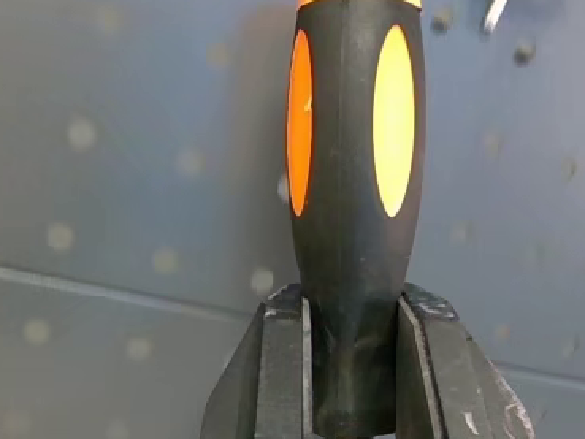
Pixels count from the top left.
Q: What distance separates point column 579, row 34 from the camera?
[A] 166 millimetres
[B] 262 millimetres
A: [A] 166 millimetres
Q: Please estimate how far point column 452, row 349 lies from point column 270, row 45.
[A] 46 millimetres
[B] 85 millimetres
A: [B] 85 millimetres
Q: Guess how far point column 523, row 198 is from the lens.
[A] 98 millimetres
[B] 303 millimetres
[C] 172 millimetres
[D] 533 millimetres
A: [C] 172 millimetres
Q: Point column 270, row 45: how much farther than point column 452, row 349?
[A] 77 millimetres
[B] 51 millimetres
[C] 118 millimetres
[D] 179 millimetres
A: [B] 51 millimetres
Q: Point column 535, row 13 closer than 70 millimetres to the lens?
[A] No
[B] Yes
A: [A] No
